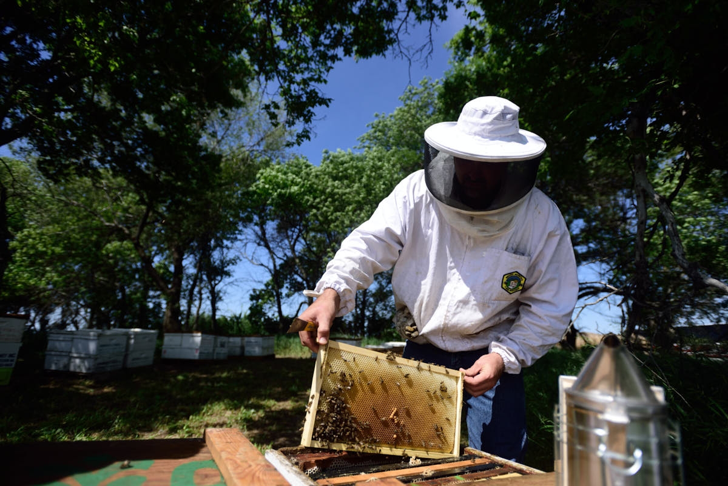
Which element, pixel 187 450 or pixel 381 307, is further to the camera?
pixel 381 307

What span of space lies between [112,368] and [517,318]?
25.8 ft

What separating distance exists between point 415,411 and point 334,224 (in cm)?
1269

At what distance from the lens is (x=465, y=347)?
1.84 m

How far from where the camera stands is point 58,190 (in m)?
13.3

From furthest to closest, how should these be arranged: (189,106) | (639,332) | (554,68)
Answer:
1. (189,106)
2. (554,68)
3. (639,332)

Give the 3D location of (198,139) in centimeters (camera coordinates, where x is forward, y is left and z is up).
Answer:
(790, 327, 205)

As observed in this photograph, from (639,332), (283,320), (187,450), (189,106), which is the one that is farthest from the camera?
(283,320)

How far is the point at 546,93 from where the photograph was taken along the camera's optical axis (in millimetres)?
5156

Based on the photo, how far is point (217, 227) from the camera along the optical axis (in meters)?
14.8

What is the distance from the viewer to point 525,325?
178cm

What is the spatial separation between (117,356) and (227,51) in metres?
5.81

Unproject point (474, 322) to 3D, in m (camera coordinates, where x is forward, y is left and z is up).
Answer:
(1.77, -0.49, -0.35)

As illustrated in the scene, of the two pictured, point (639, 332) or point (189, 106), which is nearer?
point (639, 332)

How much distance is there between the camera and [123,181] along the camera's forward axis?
13.6m

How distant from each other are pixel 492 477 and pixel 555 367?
235 inches

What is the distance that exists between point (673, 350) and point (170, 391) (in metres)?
6.76

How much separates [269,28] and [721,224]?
889 cm

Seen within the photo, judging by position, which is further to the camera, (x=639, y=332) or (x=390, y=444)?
(x=639, y=332)

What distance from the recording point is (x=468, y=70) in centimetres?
855

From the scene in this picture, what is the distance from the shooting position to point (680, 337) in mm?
3213

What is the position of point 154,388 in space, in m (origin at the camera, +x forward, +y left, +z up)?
(6.68, 3.50, -2.42)

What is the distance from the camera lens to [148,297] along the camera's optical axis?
15953mm
